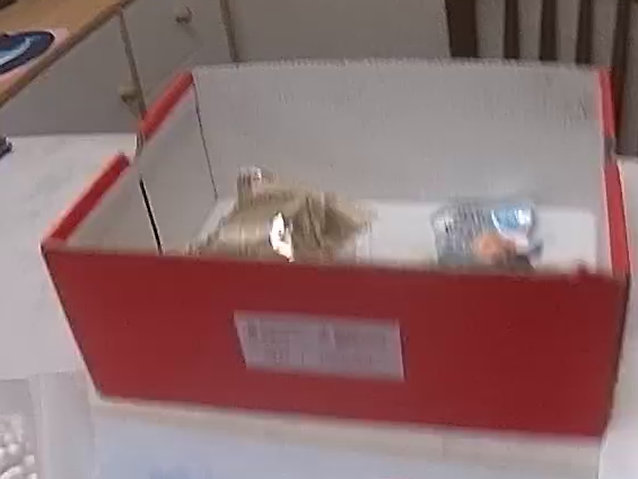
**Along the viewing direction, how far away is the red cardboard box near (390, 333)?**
386 millimeters.

